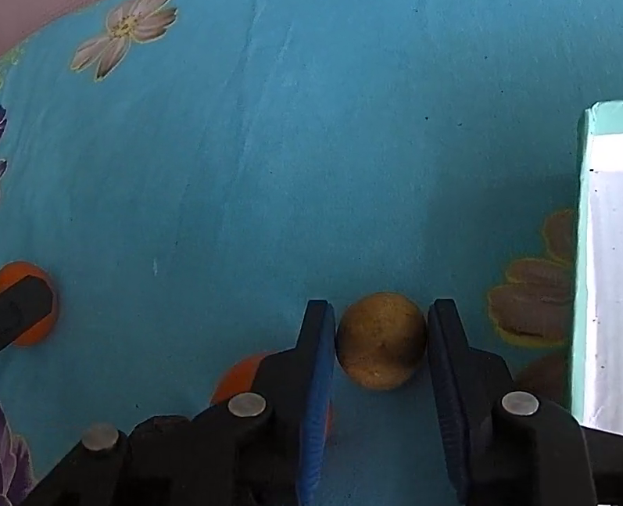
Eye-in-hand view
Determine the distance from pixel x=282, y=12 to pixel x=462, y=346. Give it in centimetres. 19.0 centimetres
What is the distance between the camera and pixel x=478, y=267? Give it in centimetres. 13.6 centimetres
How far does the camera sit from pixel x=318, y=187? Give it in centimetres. 16.8 centimetres
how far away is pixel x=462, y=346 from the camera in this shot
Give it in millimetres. 94 millimetres
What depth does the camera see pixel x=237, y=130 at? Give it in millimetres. 195 millimetres
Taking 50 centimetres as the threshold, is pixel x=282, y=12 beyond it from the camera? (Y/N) N
